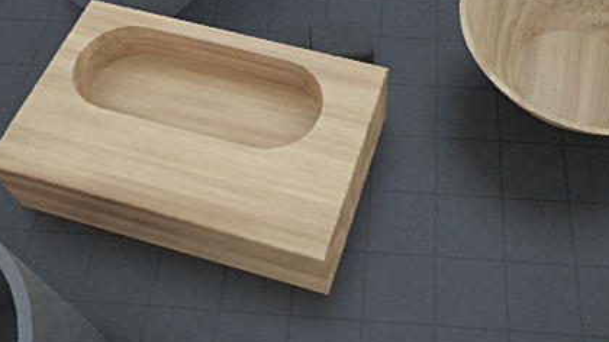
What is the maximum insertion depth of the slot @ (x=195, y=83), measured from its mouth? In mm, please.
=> 17 mm
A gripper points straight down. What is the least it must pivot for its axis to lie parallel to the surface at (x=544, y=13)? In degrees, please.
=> 35°
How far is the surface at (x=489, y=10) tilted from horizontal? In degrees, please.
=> 57°
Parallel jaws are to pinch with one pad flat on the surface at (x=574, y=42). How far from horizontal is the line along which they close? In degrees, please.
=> 90°
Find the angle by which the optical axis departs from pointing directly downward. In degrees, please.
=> 28°
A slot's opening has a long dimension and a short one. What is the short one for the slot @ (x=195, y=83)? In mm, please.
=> 37 mm
